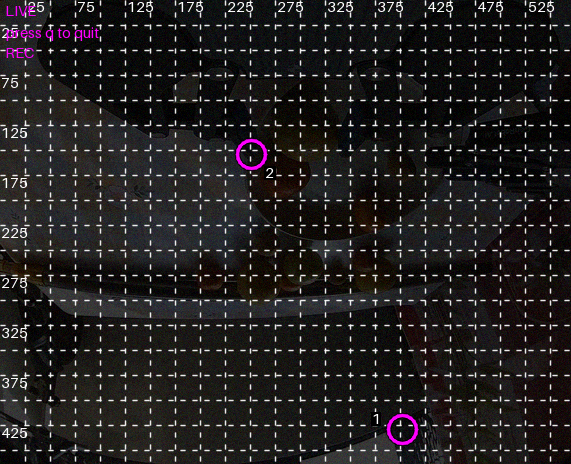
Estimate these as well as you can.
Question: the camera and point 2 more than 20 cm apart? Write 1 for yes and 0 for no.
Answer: 0

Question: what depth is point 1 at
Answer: 127.4 cm

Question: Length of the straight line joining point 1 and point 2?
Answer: 203.8 cm

